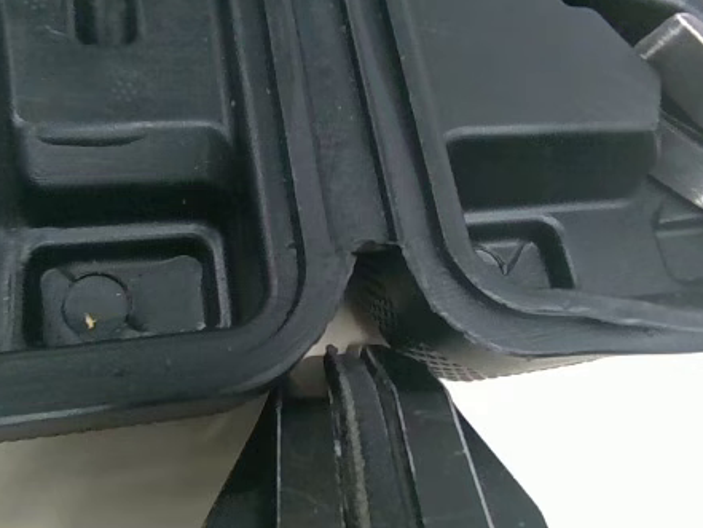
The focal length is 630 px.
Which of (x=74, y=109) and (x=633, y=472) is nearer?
(x=74, y=109)

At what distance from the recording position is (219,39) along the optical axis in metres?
0.091

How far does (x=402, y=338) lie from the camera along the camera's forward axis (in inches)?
3.51

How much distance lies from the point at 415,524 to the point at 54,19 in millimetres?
84

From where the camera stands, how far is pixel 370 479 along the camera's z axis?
64mm

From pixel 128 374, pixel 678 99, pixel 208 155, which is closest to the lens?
pixel 128 374

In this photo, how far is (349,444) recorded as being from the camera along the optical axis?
0.068m

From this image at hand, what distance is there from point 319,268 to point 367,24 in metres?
0.038

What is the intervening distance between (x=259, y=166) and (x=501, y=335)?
0.036 meters

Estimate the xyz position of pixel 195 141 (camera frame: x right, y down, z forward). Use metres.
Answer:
(-0.022, -0.017, 0.086)

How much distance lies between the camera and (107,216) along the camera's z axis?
88mm

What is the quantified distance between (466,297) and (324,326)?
0.68 inches

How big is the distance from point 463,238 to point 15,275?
0.200 ft

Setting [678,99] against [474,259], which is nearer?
[474,259]

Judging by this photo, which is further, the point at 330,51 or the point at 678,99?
the point at 678,99

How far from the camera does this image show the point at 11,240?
85 mm

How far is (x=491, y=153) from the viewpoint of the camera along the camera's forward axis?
0.310 ft

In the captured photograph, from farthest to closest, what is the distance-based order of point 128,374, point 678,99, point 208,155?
point 678,99 → point 208,155 → point 128,374

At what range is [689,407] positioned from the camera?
121mm

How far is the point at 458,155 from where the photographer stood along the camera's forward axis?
92 mm

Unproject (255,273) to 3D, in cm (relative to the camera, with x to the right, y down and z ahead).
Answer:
(-1.2, 0.1, 7.7)

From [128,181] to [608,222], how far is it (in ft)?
0.259

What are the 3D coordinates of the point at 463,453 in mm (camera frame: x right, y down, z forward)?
(12, 21, 68)
